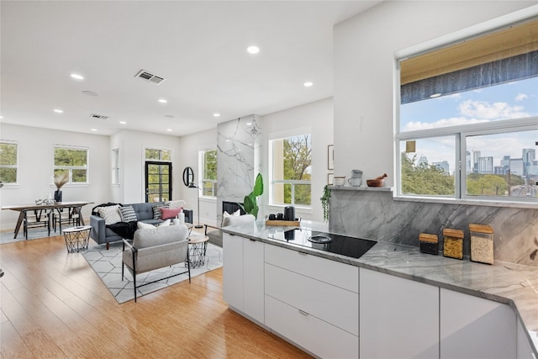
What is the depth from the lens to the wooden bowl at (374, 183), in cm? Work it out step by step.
Edge pixels: (366, 183), (383, 183)
Actual size across the line of sight ≈ 13.6 cm
Size in the image = 383 - 366 = 17 px
Focal length ≈ 240 px
Depth = focal length · actual size / size in the image = 240 · 13.6 / 17 = 192.0 cm
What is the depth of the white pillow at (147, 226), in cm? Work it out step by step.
Edge pixels: (137, 227), (155, 226)
Actual size across the line of sight ≈ 24.2 cm
Size in the image = √((155 - 137)² + (227 - 226)²) = 18 px
Depth = focal length · actual size / size in the image = 240 · 24.2 / 18 = 322.7 cm
